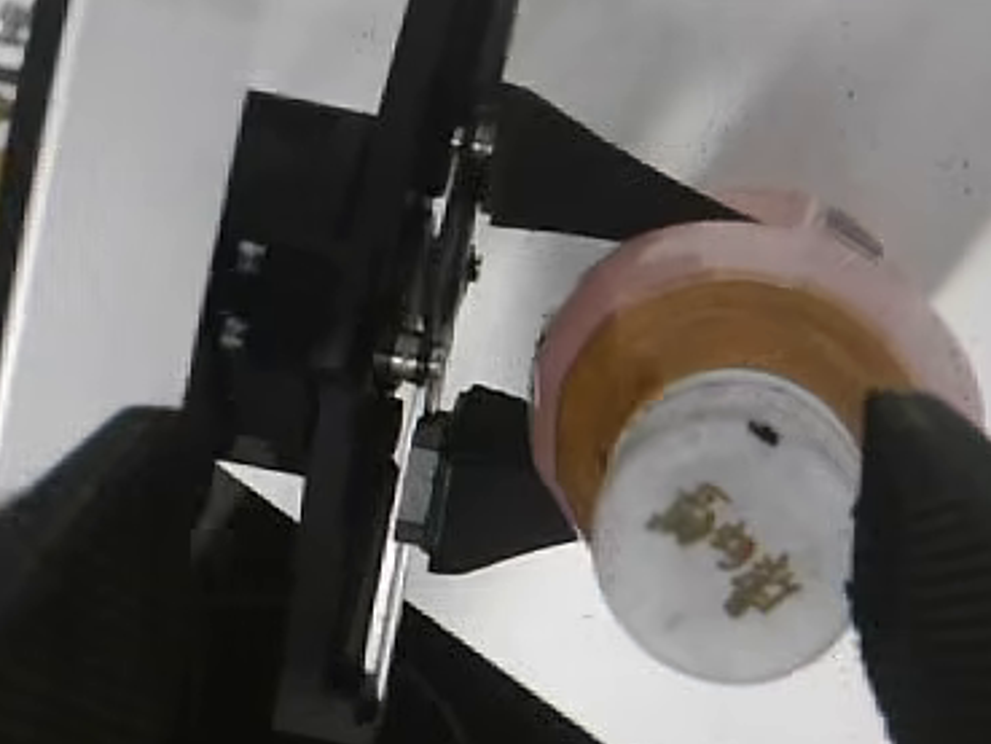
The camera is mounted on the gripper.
Along the gripper's forward direction, how far do the fingertips have left to the cap at 729,538? 7 millimeters
how far sideways is the cap at 729,538 from the tool tip 20 millimeters to the right
As viewed from the wrist camera, by how much is the cap at 729,538 above or below the gripper's line? 11 millimeters down
